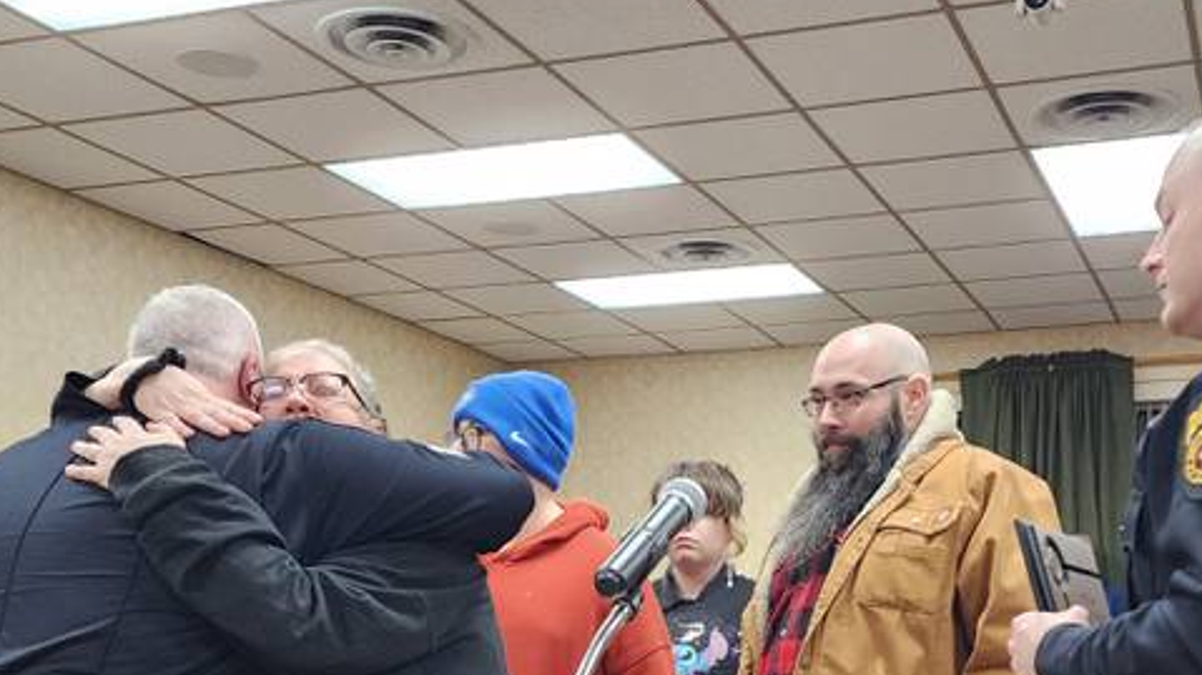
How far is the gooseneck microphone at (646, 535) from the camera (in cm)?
132.2
